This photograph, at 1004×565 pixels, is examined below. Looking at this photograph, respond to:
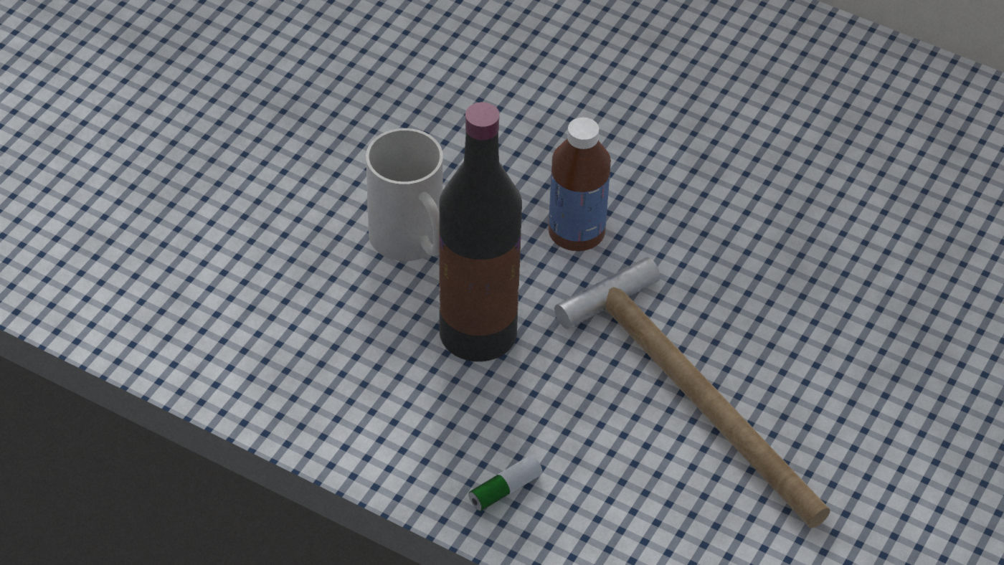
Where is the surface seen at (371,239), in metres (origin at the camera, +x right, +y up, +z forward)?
(-0.131, 0.044, 2.366)

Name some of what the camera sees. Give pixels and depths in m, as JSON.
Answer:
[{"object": "mug", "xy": [404, 193], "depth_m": 2.282}, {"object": "bottle", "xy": [579, 188], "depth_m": 2.300}]

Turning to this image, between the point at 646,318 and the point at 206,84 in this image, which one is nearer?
the point at 646,318

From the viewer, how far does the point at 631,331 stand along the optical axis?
228.4 centimetres

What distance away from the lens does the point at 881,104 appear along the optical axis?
8.252ft

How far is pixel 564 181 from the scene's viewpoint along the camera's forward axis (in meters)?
2.30

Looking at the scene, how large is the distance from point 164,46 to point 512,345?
556 millimetres

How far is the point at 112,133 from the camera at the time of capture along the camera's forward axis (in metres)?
2.46

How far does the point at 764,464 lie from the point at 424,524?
0.32 m

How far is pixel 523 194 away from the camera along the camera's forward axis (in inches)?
95.27

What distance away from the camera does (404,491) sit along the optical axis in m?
2.17

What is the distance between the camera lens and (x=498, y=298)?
221.1cm

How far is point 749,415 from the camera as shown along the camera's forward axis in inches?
88.20

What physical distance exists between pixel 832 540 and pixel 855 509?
43 mm

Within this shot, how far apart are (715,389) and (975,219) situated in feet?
1.22

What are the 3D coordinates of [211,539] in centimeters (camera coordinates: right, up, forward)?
(-21.4, -19.0, 173.9)

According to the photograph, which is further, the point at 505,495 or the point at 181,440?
the point at 505,495

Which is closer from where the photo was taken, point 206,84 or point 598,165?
point 598,165
